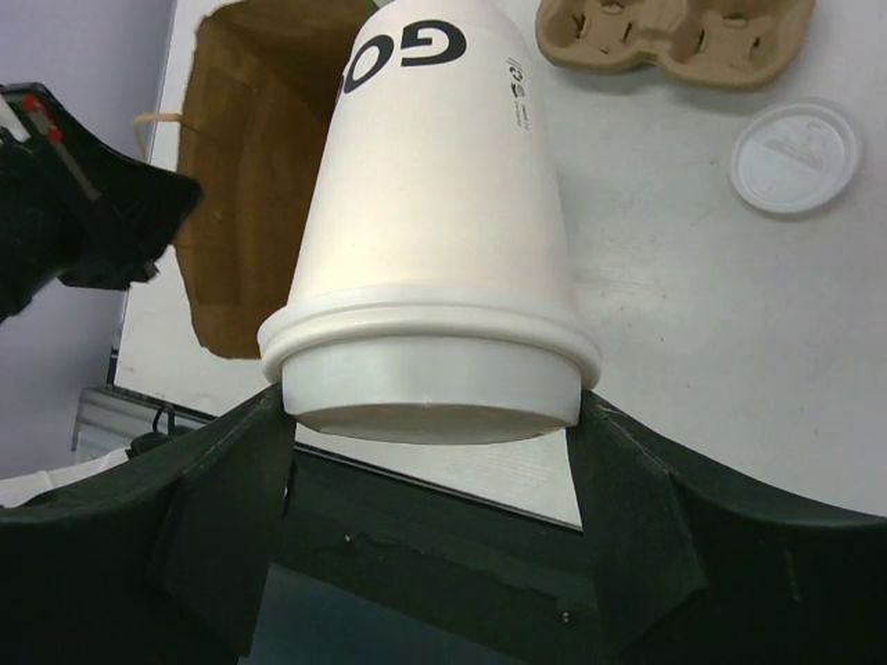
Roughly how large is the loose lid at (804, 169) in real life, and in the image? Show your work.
True size: about 9.2 cm
Edge pixels: (754, 118), (833, 198)
Size in the image = sqrt((833 - 754)^2 + (198 - 118)^2) = 112 px
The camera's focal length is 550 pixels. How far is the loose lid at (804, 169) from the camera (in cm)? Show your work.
Depth = focal length * true size / size in the image = 550 * 9.2 / 112 = 45.2 cm
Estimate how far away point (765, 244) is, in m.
0.46
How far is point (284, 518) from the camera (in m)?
0.64
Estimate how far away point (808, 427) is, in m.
0.44
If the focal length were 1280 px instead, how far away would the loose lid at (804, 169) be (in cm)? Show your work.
Depth = focal length * true size / size in the image = 1280 * 9.2 / 112 = 105.1 cm
